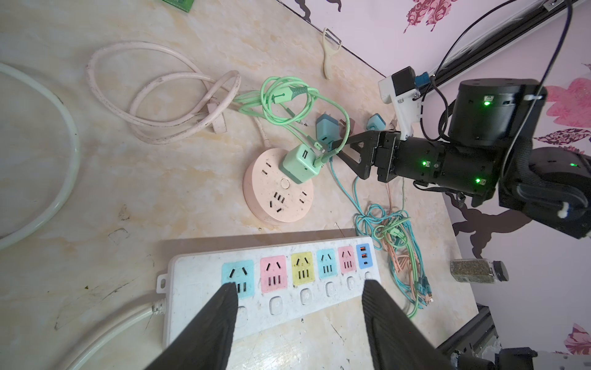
<question>Reading the photo left to right like a line of English text, do you come to the spice jar after or before the photo's centre?
(A) after (B) before</question>
<answer>A</answer>
<question>A tray lid slides in from the camera's right side. Which is hidden first: the spice jar or the plug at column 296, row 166?
(A) the spice jar (B) the plug</question>
<answer>A</answer>
<question>Would the spice jar need a longer hook than the white power strip to pull it in to the camera?
(A) no (B) yes</question>
<answer>B</answer>
